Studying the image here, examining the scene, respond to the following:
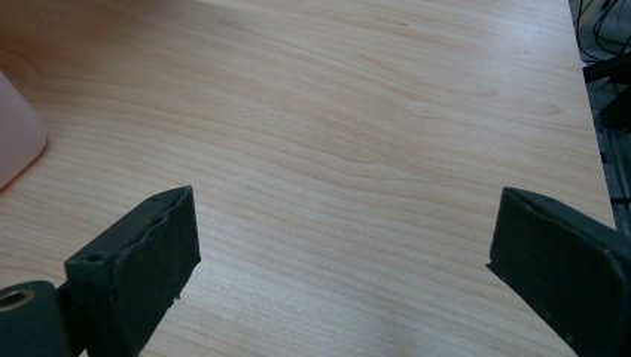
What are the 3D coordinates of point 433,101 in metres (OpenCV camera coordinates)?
(0.080, -0.052, 0.218)

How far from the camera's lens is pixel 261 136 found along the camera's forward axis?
0.194 m

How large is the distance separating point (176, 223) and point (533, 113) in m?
0.235

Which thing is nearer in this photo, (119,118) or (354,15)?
(119,118)

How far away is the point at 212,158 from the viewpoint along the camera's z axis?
18.3cm

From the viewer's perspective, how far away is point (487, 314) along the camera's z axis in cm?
14.4

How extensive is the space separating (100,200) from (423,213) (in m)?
0.167

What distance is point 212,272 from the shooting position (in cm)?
14.7

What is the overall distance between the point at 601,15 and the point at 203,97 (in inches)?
85.80

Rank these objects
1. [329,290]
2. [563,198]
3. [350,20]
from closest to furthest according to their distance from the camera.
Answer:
[329,290], [563,198], [350,20]

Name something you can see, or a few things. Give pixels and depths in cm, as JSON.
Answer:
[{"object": "box", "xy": [15, 137], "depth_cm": 15.9}]

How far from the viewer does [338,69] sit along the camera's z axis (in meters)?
0.231

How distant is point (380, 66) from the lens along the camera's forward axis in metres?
0.235

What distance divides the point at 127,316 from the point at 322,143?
0.147 meters

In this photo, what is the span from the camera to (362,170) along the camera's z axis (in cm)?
18.4

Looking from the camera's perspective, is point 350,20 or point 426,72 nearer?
point 426,72

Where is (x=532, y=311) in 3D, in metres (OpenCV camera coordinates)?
(0.099, 0.061, 0.146)

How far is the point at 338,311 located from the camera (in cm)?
14.1
